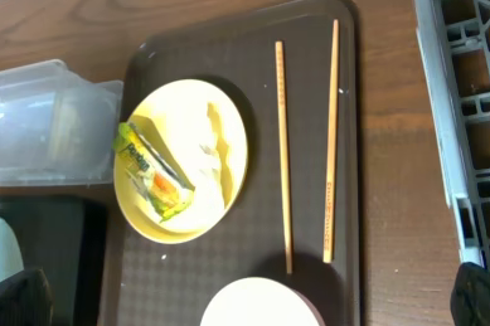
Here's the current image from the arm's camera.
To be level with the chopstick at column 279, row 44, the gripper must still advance 14.8 in.
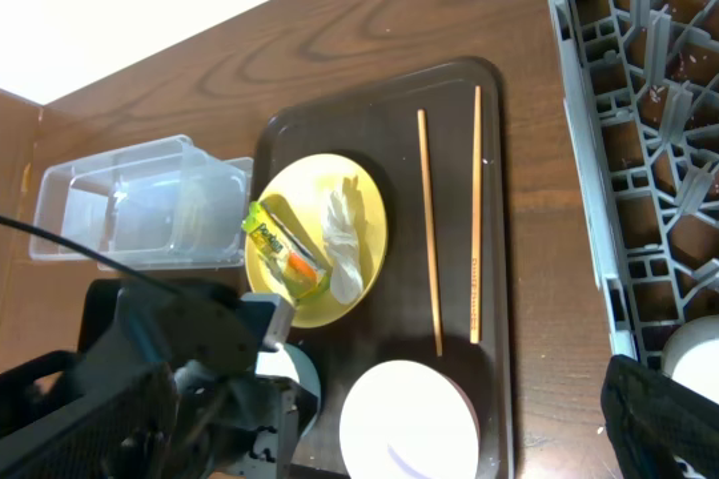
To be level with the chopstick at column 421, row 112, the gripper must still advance 14.8 in.
